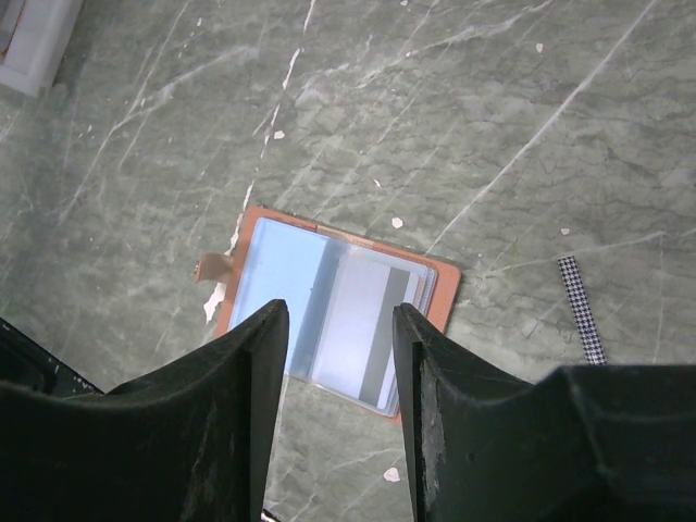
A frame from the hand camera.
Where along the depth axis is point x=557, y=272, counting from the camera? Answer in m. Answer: approx. 0.237 m
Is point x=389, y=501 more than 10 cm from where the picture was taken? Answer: yes
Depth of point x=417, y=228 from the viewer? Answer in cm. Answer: approx. 26.9 cm
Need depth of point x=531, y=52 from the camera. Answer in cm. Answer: approx. 24.8 cm
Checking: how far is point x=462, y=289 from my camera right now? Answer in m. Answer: approx. 0.257 m
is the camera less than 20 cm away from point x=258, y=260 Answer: no
